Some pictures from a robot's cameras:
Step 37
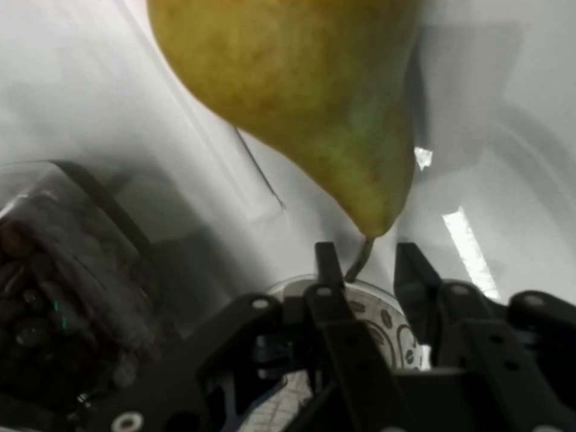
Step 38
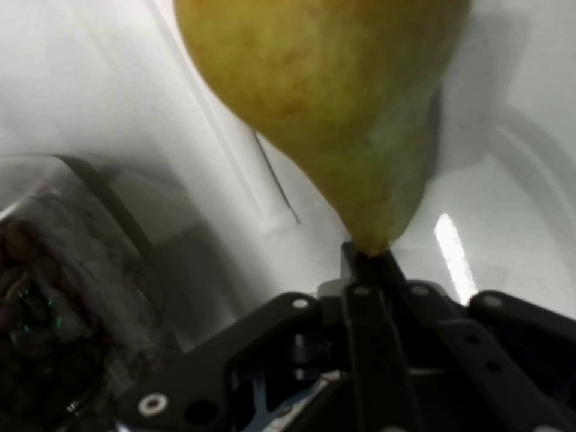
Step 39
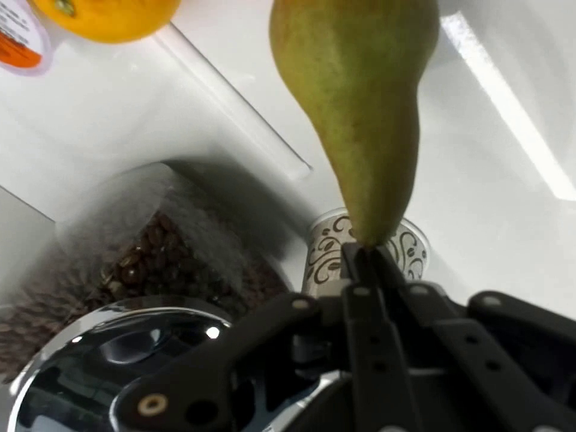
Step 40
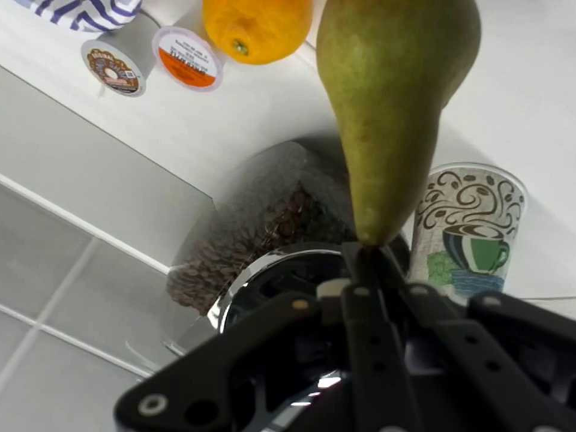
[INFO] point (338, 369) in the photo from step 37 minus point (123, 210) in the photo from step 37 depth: -11.6cm.
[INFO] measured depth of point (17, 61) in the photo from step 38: 16.9cm.
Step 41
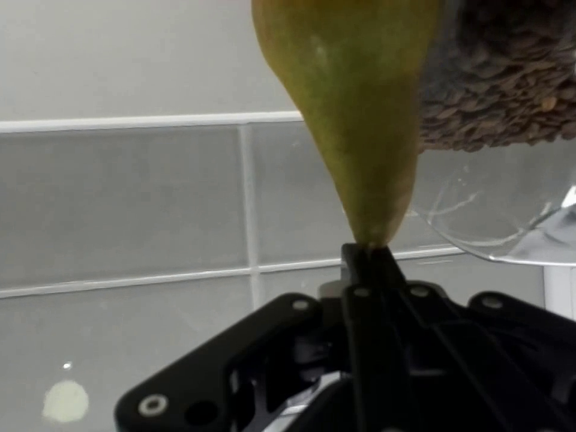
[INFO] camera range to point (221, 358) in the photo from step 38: 9.7cm.
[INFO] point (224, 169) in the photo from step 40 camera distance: 46.7cm.
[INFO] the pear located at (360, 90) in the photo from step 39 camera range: 13.9cm.
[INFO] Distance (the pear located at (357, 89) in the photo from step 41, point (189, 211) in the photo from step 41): 18.3cm.
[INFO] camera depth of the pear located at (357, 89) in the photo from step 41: 14.0cm.
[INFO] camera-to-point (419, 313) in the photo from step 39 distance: 11.6cm.
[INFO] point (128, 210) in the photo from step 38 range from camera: 19.4cm.
